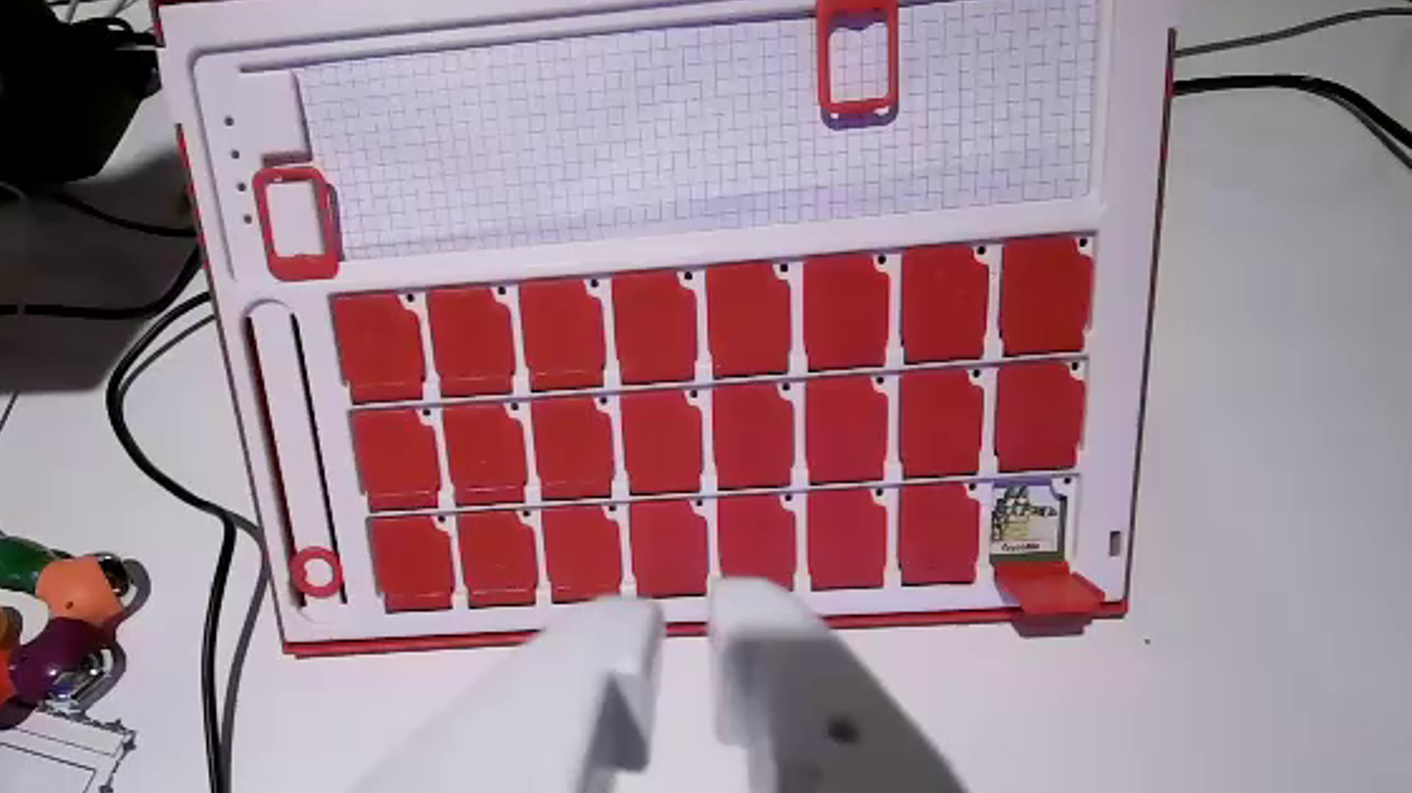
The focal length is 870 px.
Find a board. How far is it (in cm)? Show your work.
Position in the image: (670, 326)
Opposite edges: (223, 314), (1151, 272)
Size in pixels = √((1151 − 223)² + (314 − 272)²) = 929 px
Real size ≈ 30.3 cm
Depth = focal length × real size / size in pixels = 870 × 30.3 / 929 = 28.4 cm
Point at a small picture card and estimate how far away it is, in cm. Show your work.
Position in the image: (1028, 519)
Opposite edges: (992, 523), (1063, 523)
Size in pixels = 1063 − 992 = 71 px
Real size ≈ 2.4 cm
Depth = focal length × real size / size in pixels = 870 × 2.4 / 71 = 29.4 cm
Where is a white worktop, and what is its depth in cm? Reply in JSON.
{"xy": [1284, 779], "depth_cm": 28.3}
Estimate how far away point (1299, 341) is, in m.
0.365
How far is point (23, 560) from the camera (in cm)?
35.1
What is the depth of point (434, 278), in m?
0.290
